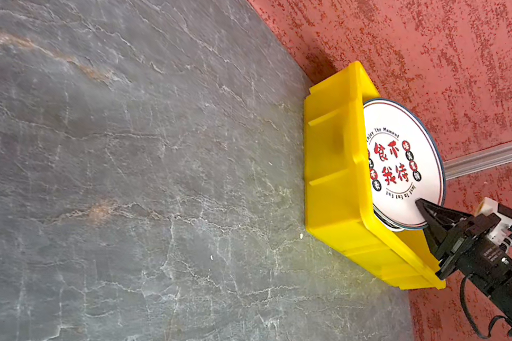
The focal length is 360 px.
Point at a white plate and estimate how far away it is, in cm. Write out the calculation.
Location: (405, 161)
Edges: (399, 105), (413, 229)
Size in the image = √((413 - 399)² + (229 - 105)²) = 125 px
Actual size ≈ 19.2 cm
Distance = focal length · actual size / size in the image = 360 · 19.2 / 125 = 55.3 cm
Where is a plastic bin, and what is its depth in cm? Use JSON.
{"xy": [394, 256], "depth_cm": 52.6}
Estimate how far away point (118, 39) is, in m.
0.294
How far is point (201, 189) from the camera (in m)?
0.332
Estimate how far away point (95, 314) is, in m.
0.229
